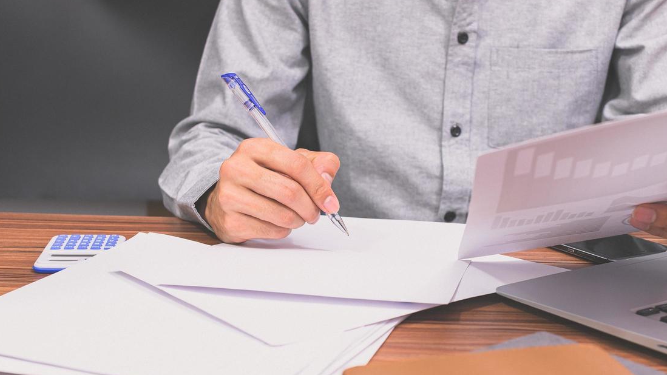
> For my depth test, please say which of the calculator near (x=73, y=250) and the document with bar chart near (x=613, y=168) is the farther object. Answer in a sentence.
My answer is the calculator.
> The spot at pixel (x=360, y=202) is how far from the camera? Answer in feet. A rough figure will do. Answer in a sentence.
The camera is 4ft from the spot at pixel (x=360, y=202).
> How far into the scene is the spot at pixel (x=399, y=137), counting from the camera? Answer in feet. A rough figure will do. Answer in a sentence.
It's 4ft away.
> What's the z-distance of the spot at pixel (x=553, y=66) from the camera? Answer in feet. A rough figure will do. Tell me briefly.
Maybe 4ft.
